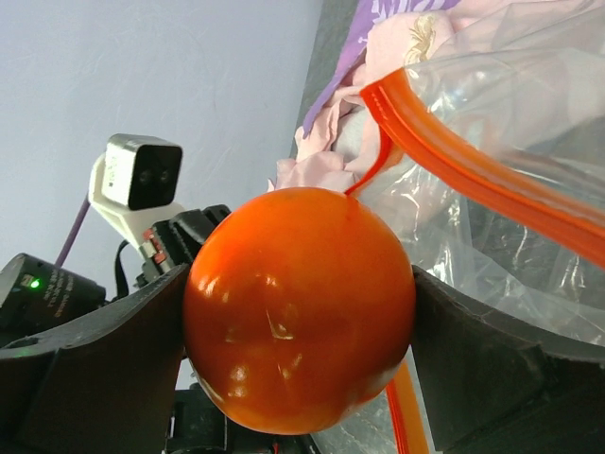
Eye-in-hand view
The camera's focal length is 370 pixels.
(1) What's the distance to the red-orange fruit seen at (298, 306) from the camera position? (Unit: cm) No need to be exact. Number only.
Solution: 10
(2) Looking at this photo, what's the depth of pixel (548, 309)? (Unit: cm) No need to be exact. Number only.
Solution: 20
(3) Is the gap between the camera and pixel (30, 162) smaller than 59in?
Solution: yes
